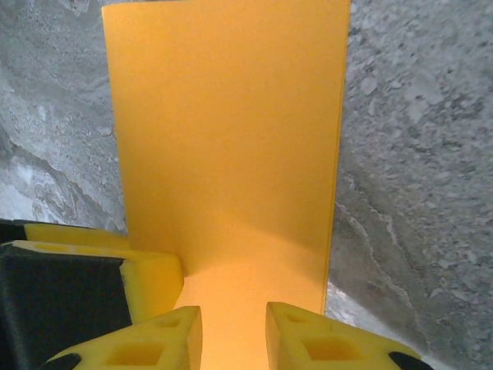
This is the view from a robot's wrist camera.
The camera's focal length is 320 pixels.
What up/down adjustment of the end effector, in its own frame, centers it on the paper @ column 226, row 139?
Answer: up: 4.3 centimeters
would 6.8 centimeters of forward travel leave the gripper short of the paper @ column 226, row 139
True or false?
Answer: false
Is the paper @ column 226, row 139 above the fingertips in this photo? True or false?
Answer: true
